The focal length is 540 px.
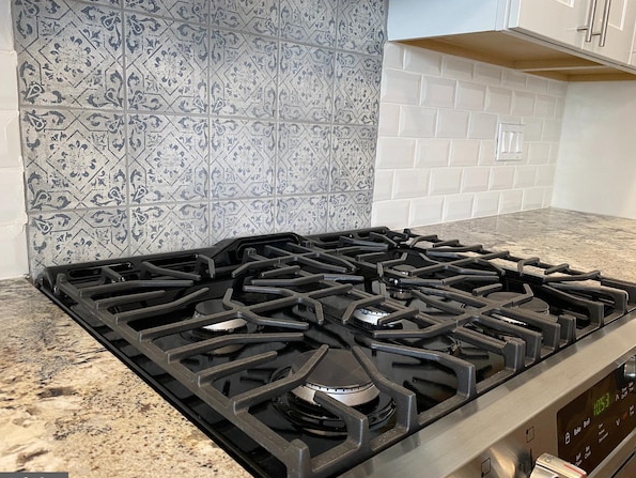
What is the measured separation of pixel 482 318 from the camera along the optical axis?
698 millimetres

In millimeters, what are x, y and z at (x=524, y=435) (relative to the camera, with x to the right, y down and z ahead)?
(202, 192, 528)

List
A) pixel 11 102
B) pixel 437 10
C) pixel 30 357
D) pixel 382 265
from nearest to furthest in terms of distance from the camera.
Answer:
pixel 30 357 → pixel 11 102 → pixel 382 265 → pixel 437 10

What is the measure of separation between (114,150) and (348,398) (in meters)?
0.62

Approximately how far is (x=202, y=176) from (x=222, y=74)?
7.6 inches

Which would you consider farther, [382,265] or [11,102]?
[382,265]

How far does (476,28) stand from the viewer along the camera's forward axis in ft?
3.64

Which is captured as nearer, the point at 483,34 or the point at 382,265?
the point at 382,265

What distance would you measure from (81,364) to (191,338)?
136 mm

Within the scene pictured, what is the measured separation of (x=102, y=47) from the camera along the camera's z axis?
0.88 meters

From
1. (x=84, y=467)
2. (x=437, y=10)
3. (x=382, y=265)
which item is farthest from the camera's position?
(x=437, y=10)

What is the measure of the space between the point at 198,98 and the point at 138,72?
115mm

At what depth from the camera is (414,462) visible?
0.43 metres

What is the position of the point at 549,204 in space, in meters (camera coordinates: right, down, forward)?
(0.90, -0.13, 2.09)

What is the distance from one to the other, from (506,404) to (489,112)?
4.24 ft

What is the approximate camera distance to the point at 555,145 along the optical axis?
2033mm

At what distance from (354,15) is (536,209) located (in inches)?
45.1

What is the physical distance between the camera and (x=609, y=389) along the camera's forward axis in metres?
0.70

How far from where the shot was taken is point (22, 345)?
2.01 ft

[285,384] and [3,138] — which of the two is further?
[3,138]

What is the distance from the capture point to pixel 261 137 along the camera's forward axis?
1103 mm

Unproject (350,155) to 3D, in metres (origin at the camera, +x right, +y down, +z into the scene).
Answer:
(0.08, -0.20, 1.29)

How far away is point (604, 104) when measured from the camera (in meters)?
1.94
